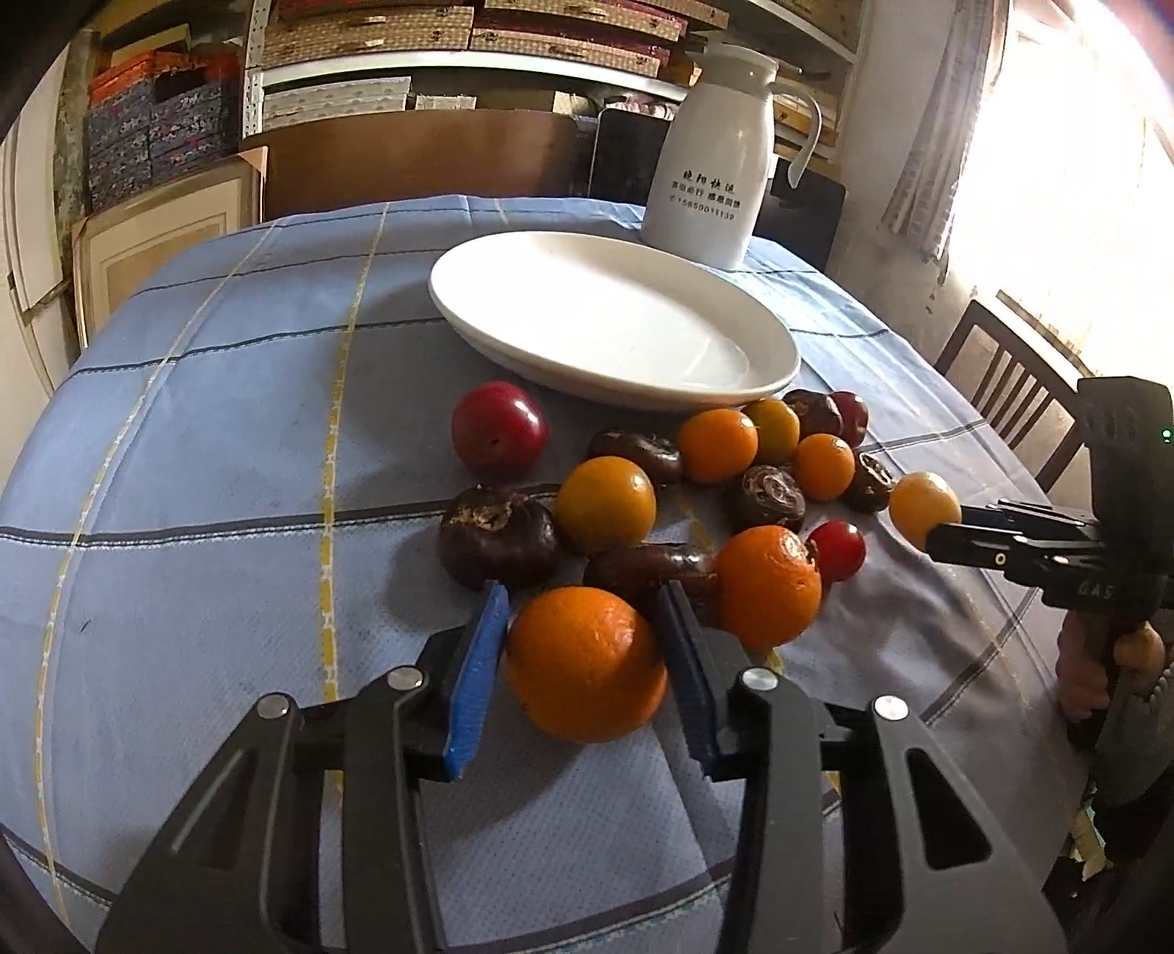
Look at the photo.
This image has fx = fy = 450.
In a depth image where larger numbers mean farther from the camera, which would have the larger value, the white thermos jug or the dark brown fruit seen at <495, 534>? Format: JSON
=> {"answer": "the white thermos jug"}
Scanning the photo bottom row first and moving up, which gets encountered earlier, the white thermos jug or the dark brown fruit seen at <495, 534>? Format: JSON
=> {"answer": "the dark brown fruit"}
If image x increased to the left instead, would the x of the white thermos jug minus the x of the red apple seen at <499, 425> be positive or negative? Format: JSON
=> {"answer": "negative"}
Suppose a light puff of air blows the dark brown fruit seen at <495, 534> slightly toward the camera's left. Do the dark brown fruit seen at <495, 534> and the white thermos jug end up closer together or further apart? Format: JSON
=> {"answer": "further apart"}
